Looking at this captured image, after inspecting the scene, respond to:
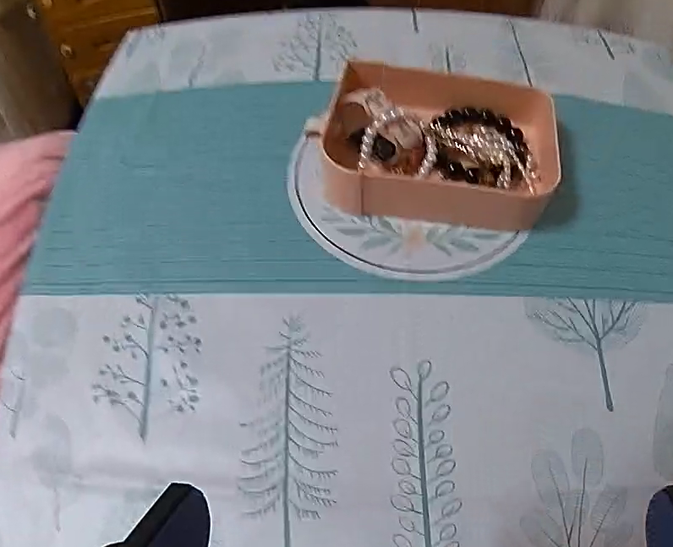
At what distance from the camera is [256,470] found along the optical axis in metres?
0.30

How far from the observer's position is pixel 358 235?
0.39 m

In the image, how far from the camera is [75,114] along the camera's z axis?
137.2 centimetres

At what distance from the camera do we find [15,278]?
22.28 inches

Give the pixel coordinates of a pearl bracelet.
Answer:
[396,142]

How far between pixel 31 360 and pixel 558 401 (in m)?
0.39

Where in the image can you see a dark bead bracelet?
[511,133]

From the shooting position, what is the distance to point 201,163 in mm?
433

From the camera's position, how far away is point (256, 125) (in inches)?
17.81

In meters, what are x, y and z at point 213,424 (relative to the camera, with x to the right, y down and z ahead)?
(-0.081, 0.095, 0.320)

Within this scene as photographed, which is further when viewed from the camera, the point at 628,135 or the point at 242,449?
the point at 628,135

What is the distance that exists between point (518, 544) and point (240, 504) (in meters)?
0.17

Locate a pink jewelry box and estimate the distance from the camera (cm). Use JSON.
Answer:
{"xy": [451, 193], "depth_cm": 35.3}

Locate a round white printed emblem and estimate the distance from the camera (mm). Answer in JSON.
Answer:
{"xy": [417, 248], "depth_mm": 377}

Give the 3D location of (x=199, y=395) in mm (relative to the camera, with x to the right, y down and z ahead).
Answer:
(-92, 78, 331)

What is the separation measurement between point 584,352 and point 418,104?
25.6cm

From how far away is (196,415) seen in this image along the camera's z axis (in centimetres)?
32.4

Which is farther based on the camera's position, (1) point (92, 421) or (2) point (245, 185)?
(2) point (245, 185)

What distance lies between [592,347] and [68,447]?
375 mm

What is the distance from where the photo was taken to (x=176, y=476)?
30.4 centimetres

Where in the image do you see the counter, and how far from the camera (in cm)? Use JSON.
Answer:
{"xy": [408, 446], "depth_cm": 30.5}

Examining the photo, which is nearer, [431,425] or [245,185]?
[431,425]
